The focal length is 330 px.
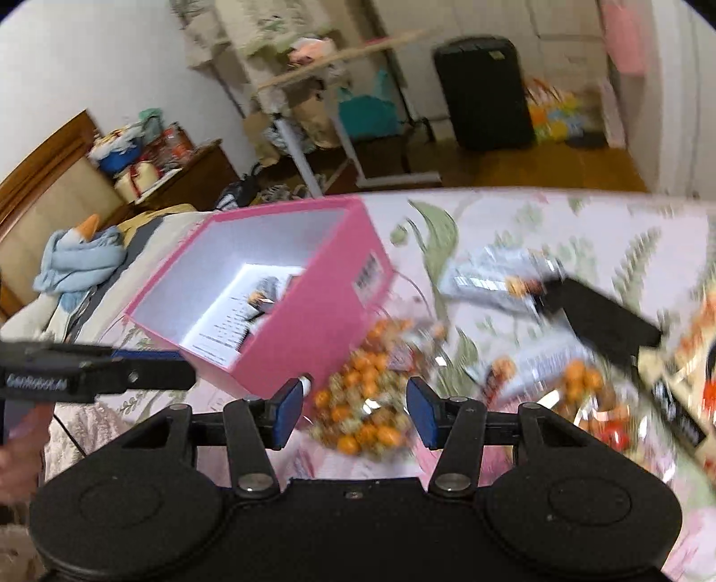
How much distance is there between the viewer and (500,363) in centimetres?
22.7

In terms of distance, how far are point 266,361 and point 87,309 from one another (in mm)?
901

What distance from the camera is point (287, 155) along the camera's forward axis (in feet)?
5.273

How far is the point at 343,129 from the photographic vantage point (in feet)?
3.887

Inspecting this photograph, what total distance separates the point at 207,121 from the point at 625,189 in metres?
1.967

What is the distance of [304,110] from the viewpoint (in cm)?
134.1

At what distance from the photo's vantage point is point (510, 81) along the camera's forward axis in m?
0.993

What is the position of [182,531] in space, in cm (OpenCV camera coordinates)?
(-2.6, 3.4, 3.8)

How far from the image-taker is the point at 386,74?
1209 mm

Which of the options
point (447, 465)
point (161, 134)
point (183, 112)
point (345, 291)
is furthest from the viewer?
point (183, 112)

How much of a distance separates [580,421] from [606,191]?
1.171m

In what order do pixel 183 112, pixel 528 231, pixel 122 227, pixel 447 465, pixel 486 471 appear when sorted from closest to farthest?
pixel 447 465 < pixel 486 471 < pixel 528 231 < pixel 122 227 < pixel 183 112

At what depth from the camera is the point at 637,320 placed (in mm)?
195

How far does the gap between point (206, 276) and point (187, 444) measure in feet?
1.454

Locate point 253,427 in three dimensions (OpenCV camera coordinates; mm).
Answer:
(-26, 31, 82)

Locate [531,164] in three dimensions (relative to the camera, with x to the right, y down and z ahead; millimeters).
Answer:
(733, -603, 1138)

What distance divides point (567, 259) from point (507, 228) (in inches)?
3.52

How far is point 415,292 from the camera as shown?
0.339m

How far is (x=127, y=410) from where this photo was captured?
40.3 centimetres

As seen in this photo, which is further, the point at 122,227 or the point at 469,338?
the point at 122,227

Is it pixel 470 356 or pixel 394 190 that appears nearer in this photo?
pixel 470 356

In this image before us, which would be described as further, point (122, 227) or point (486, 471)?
point (122, 227)

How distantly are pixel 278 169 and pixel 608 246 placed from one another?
6.179 ft
